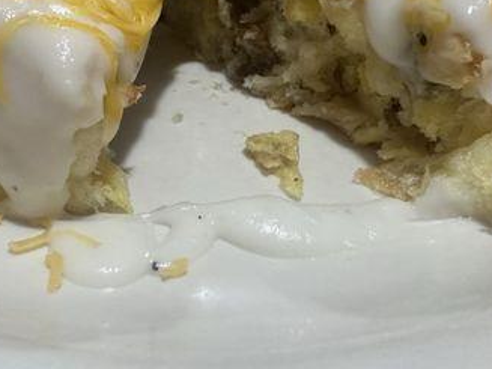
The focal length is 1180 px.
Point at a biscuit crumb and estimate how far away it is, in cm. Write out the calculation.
Location: (279, 158)
Opposite edges: (259, 133), (303, 195)
Size in the image = sqrt((303 - 259)^2 + (195 - 133)^2) = 76 px
Physical size: about 1.9 cm
Distance from the camera = focal length * physical size / size in the image = 1180 * 1.9 / 76 = 29.5 cm
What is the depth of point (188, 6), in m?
0.353
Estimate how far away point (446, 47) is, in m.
0.278
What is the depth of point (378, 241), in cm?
27.0
